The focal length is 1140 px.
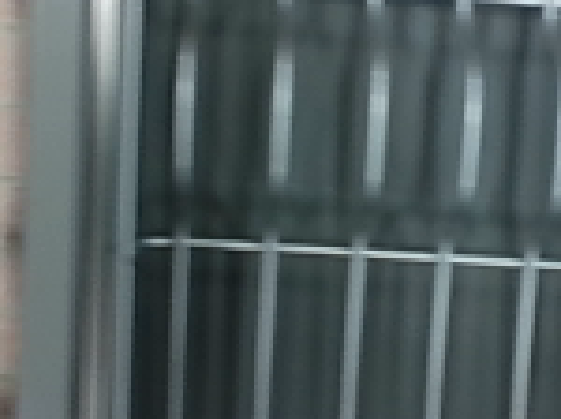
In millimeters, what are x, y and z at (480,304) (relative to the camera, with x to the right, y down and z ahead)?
(73, 35, 417)

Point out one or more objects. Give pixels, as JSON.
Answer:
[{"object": "rack wires", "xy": [368, 129]}]

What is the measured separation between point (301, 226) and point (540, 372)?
104 mm

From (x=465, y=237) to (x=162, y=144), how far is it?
0.115 metres

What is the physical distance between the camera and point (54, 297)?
0.325 meters

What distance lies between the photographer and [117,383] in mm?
361

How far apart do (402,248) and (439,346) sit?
0.123ft

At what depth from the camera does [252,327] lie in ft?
1.368

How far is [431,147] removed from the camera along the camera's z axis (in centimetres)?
41.1

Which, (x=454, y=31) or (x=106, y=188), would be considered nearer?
(x=106, y=188)

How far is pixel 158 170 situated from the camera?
407mm

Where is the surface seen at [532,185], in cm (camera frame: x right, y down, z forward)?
(9.2, -0.9, 41.4)

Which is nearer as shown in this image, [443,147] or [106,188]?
[106,188]

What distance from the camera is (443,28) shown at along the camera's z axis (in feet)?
1.330

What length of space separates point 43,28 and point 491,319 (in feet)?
0.649

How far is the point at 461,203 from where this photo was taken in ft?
1.359

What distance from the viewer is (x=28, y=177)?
1.054 feet
